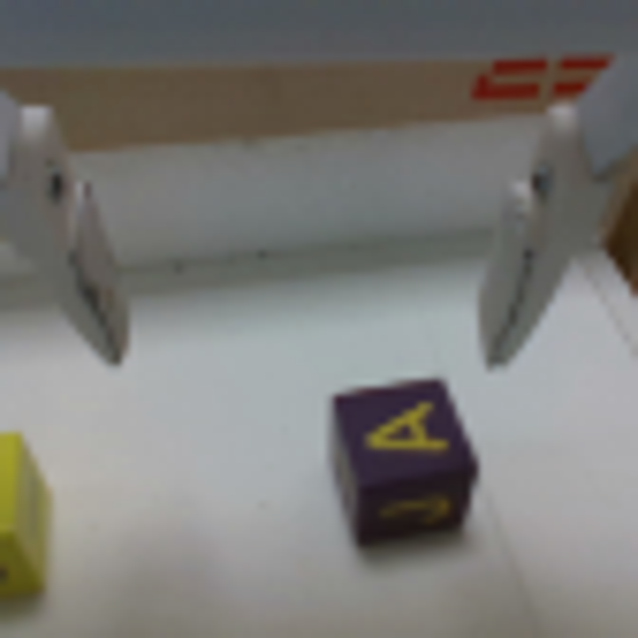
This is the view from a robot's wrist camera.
Along the camera's viewing axis, the spot at pixel x=375, y=535 is 24.0 cm out.
In this image, the depth of the spot at pixel x=467, y=79 is roughly 26.8 cm.
Relative to the camera, the spot at pixel x=322, y=87 sits at a depth of 26.0 cm.
From the viewpoint of this photo, the spot at pixel x=224, y=436 is 26.8 cm away.
Looking through the camera, the spot at pixel x=611, y=482 is about 26.0 cm away.
The distance from the camera to the spot at pixel x=467, y=611 comes out to 23.1 cm.
The spot at pixel x=619, y=505 lies at roughly 25.5 cm from the camera.
